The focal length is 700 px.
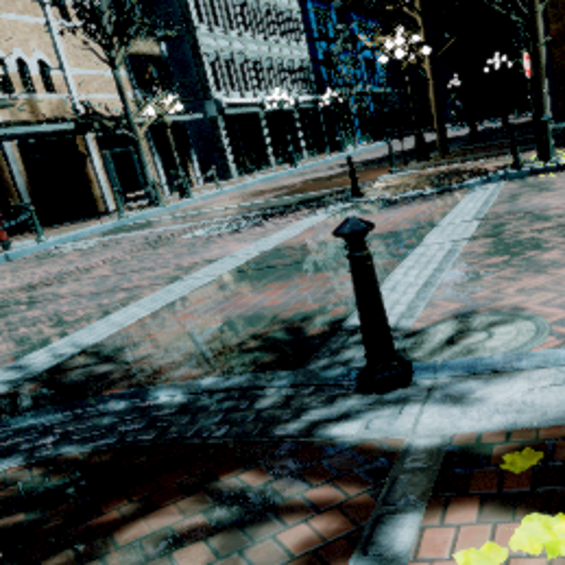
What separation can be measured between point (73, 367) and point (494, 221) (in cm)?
520

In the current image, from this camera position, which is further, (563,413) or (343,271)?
(343,271)

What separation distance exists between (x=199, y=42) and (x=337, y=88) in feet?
61.2

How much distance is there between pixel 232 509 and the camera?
2759 mm

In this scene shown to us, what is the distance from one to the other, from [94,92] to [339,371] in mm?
27298

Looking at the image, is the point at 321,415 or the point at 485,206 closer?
the point at 321,415

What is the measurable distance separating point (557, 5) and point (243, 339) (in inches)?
533

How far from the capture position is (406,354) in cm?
438

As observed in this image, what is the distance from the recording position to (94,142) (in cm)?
2875

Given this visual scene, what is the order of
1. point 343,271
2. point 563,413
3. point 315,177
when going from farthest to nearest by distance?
point 315,177, point 343,271, point 563,413

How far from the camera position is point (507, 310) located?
479 cm

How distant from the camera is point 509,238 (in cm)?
730

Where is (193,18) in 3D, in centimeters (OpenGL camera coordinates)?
(-364, 1193, -3462)

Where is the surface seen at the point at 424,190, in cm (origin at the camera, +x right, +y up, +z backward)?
(281, 177, -1347)

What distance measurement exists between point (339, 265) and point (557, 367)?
483cm

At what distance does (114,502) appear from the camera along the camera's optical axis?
10.4 ft

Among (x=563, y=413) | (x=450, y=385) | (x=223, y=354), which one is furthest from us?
(x=223, y=354)

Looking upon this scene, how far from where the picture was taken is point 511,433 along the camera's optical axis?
273 cm

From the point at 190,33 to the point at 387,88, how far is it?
3123 cm

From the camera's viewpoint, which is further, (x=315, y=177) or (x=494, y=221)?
(x=315, y=177)

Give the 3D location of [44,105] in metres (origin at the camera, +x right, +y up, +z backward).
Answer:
(-7.68, 5.89, -26.71)

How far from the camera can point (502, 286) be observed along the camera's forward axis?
545cm

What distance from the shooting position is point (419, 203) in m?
11.9
